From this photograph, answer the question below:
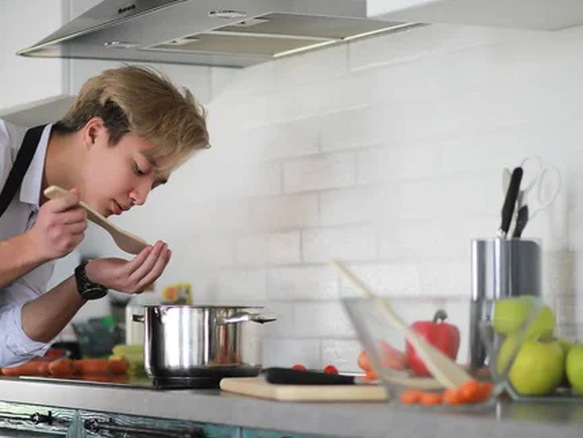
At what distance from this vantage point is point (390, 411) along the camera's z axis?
193cm

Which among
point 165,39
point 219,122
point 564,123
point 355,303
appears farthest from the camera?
point 219,122

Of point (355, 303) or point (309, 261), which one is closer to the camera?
point (355, 303)

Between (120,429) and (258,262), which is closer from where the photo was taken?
(120,429)

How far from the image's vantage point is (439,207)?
2.87m

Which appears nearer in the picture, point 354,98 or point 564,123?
point 564,123

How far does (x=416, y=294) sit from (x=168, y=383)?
0.67 metres

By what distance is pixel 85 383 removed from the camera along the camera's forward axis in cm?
280

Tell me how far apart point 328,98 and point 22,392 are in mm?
1145

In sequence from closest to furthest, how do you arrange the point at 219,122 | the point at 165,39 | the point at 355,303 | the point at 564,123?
the point at 355,303, the point at 564,123, the point at 165,39, the point at 219,122

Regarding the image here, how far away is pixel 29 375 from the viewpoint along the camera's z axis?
3221 mm

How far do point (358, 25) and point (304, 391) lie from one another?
110 centimetres

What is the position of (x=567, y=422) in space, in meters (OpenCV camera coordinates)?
(0.40, 0.29, 1.70)

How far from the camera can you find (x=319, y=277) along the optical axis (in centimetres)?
324

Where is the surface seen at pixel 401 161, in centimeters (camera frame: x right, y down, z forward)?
(28, -15, 300)

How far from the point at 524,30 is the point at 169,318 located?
1040mm

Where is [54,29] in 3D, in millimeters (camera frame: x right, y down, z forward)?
(-708, -567, 3468)

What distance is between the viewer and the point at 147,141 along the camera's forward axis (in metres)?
2.60

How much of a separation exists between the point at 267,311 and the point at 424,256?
65cm

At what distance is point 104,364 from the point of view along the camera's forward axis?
130 inches

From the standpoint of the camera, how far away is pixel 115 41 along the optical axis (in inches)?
121

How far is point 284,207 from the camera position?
3.38 meters

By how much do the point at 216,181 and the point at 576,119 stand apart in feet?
4.55
